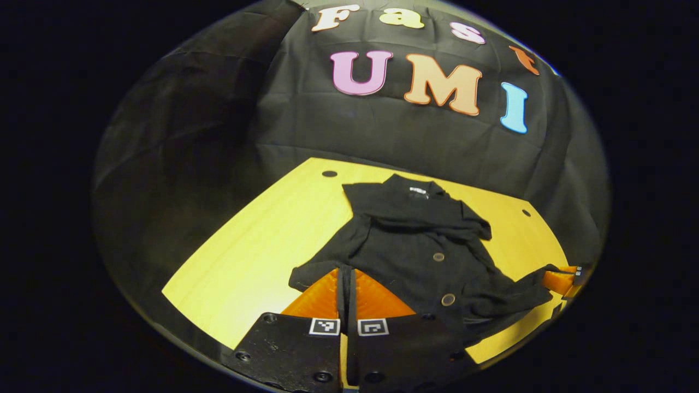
Operator: If I'm looking through this camera, how far away is the yellow wooden tabletop at [262, 245]?
[1] 10.6 inches
[2] 5.1 inches
Robot: 1
Operator: which one closer to camera, the spot at pixel [418, 138] or the spot at pixel [290, 134]?
[1] the spot at pixel [418, 138]
[2] the spot at pixel [290, 134]
Robot: 1
Operator: The spot at pixel [400, 159] — depth?
[1] 52.9 inches
[2] 29.3 inches
Robot: 2
Operator: In the actual world, the yellow wooden tabletop at [262, 245] is how far from the spot at pixel [418, 138]?
[1] 28.2 inches
[2] 15.6 inches
Robot: 1
Operator: I want to know how far the spot at pixel [302, 74] is from the camera.
[1] 13.6 inches
[2] 90.7 inches
[3] 48.2 inches
[4] 25.6 inches
Robot: 4
